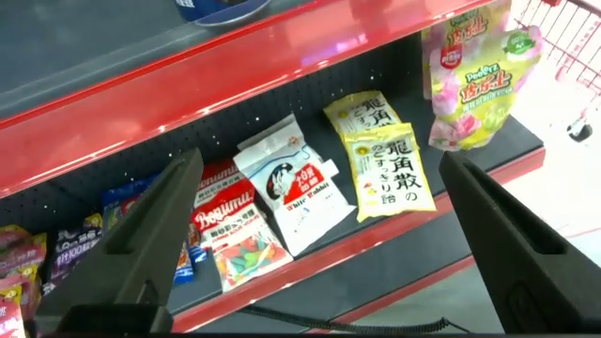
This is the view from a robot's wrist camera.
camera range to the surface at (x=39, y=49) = 21 cm
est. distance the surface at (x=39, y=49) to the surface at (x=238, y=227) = 38 cm
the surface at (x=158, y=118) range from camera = 19 cm
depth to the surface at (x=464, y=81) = 49 cm
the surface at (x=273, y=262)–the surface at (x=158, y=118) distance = 38 cm
